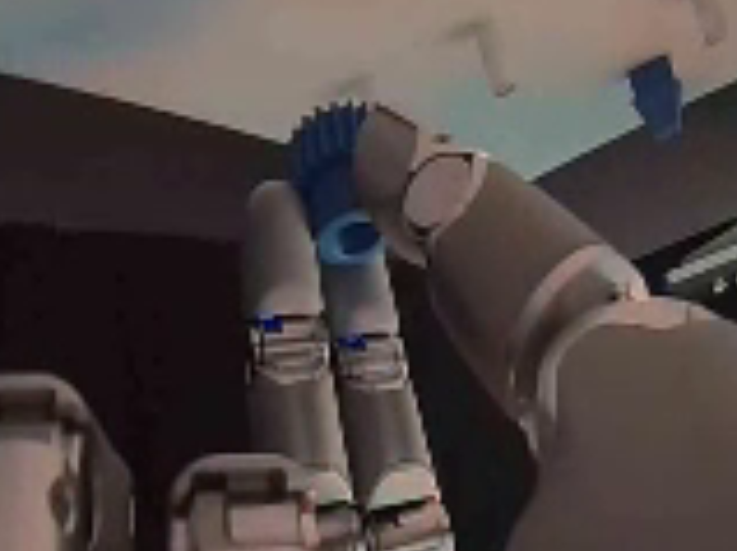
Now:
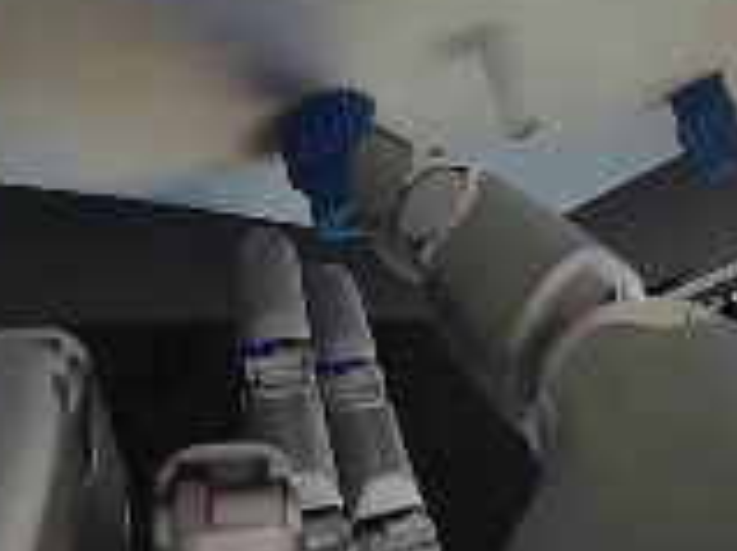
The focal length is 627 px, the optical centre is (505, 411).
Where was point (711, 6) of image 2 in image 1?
[652, 4]
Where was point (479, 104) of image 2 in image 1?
[472, 71]
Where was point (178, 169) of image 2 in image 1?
[261, 107]
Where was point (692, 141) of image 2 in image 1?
[648, 111]
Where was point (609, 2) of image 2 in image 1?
[566, 3]
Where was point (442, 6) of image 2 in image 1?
[448, 6]
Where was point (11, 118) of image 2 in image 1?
[162, 61]
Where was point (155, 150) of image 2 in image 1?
[249, 92]
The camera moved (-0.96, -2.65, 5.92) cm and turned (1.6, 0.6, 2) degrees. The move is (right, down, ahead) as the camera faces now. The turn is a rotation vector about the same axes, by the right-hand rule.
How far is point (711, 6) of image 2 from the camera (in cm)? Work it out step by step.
Same point in image 1: (652, 4)
Lens distortion: too large to triangulate
Depth by eye: about 14.3 cm
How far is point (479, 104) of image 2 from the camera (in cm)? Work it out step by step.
Same point in image 1: (472, 71)
Lens distortion: too large to triangulate
Depth by eye: about 15.4 cm
